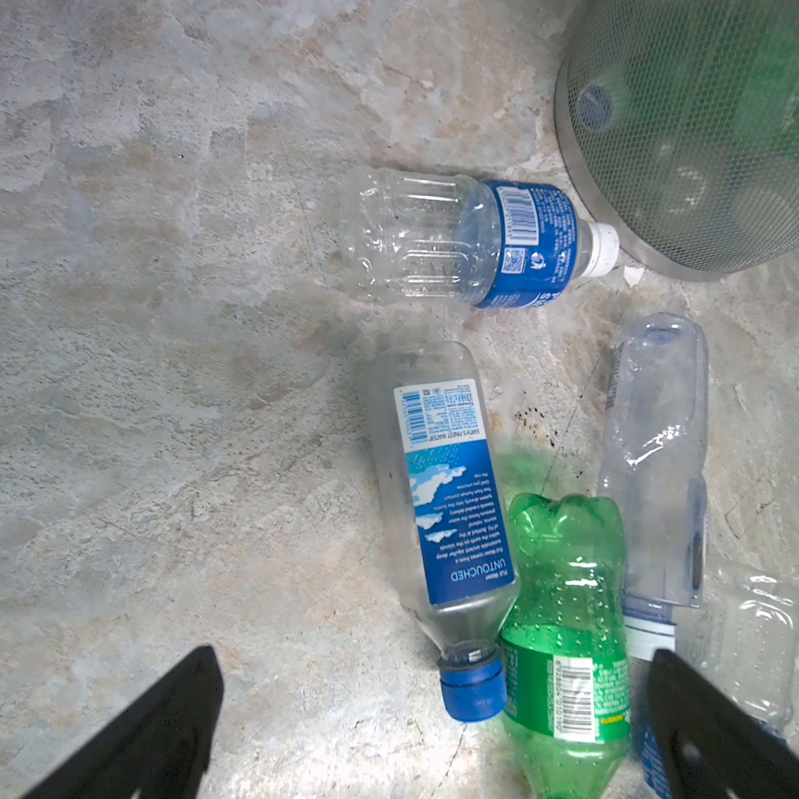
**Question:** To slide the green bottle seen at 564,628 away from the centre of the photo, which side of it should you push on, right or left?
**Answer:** Left.

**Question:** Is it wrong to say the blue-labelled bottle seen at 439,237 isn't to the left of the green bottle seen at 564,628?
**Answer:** Yes.

